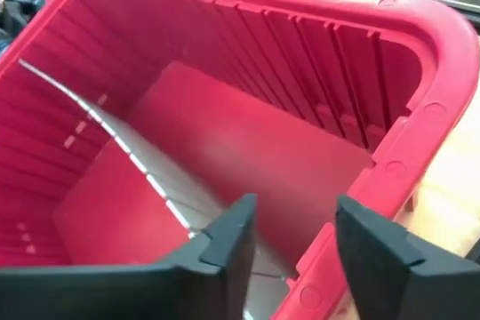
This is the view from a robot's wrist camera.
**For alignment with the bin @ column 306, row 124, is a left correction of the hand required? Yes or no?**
no

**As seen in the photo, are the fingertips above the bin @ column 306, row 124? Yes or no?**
no

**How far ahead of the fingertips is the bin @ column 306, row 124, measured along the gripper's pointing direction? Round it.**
23 cm

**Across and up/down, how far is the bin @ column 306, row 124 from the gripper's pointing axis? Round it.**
right: 3 cm, then down: 2 cm

